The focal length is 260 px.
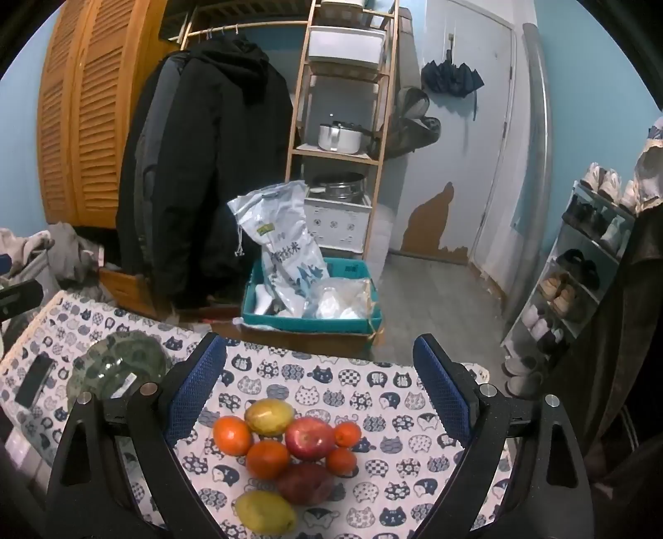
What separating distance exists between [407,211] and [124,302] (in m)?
1.701

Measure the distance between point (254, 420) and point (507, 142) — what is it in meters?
1.961

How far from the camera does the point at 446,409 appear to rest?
74 millimetres

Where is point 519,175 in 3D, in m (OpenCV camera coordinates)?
(1.295, -0.602, 1.208)

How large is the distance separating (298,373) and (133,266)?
0.643 meters

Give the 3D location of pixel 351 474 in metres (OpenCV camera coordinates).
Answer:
(0.047, 0.315, 0.296)

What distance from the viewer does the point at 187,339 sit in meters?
0.459

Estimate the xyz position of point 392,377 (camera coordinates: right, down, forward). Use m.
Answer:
(0.136, 0.208, 0.441)

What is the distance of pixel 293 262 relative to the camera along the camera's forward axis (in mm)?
677

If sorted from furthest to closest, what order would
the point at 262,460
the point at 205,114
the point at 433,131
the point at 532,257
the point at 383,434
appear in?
the point at 532,257, the point at 433,131, the point at 205,114, the point at 383,434, the point at 262,460

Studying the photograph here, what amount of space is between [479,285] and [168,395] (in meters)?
1.878

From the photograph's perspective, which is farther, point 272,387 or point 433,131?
point 433,131

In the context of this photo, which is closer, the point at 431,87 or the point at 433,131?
the point at 433,131

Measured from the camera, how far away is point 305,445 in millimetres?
294

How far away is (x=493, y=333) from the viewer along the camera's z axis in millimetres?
1132

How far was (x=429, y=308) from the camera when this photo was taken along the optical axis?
4.209 feet

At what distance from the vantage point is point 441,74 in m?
1.000

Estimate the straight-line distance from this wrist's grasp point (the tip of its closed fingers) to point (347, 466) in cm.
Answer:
29.3

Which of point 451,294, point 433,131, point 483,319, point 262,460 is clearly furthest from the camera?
point 451,294

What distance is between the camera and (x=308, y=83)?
2.723 ft

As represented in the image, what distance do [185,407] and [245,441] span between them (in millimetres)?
294

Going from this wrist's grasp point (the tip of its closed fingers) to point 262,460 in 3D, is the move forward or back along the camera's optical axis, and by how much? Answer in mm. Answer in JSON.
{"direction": "forward", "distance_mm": 130}

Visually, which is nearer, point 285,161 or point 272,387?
point 272,387

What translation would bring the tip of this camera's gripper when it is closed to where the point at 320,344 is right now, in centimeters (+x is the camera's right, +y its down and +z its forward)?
(-0.3, 16.1, 51.6)

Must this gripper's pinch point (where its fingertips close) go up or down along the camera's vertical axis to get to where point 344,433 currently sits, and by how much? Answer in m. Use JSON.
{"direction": "down", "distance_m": 0.212}

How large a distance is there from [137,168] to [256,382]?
63.3cm

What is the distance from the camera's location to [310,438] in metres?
0.301
